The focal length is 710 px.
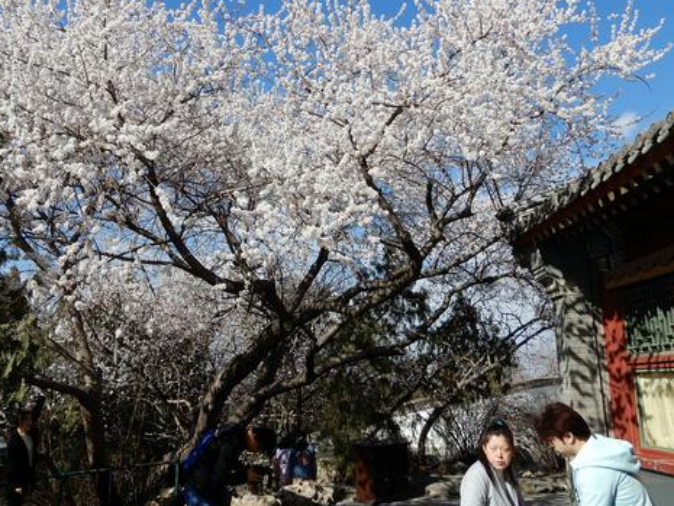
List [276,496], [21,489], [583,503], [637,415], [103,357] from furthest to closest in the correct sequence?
1. [103,357]
2. [276,496]
3. [21,489]
4. [637,415]
5. [583,503]

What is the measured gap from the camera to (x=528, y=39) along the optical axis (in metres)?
10.6

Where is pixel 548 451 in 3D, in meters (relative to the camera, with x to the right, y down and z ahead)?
(4.79, 4.49, 16.53)

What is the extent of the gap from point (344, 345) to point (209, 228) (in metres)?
3.96

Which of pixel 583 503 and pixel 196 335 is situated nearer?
pixel 583 503

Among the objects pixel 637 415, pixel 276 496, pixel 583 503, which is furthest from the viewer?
pixel 276 496

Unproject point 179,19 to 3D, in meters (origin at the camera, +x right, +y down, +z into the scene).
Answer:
(-2.36, -3.48, 10.30)

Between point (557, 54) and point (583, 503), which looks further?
point (557, 54)

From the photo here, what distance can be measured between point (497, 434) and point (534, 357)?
60.7ft

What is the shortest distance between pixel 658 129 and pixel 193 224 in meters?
7.35

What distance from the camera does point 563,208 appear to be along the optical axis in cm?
671

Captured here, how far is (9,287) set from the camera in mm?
9068

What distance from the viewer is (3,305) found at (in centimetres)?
816

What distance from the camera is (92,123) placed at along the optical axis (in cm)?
830

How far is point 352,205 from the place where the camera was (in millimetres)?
8584

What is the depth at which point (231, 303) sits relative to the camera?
555 inches

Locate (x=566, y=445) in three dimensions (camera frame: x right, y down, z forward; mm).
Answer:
(1123, 944, 3584)

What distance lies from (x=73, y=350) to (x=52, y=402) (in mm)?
1424

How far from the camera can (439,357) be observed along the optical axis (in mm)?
14803

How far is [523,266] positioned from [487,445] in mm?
4956

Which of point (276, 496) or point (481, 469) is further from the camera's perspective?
point (276, 496)

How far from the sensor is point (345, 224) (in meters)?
8.92

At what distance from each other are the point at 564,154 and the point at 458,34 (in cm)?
273
